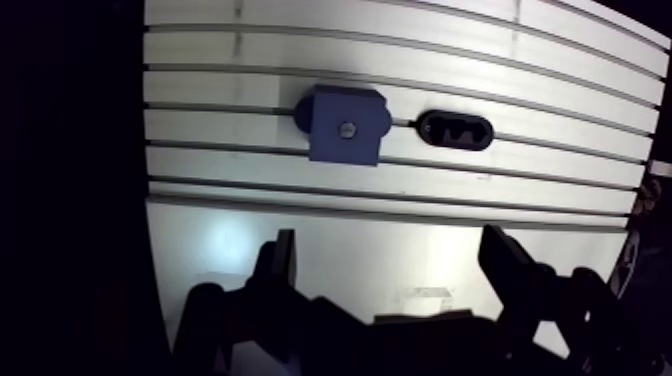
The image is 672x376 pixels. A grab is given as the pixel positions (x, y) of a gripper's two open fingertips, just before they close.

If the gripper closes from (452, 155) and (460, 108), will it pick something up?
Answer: Yes

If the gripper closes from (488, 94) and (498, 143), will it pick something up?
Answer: No

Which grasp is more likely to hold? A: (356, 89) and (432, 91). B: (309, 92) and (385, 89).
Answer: B

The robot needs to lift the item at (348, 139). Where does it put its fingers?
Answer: [[305, 99], [386, 93]]

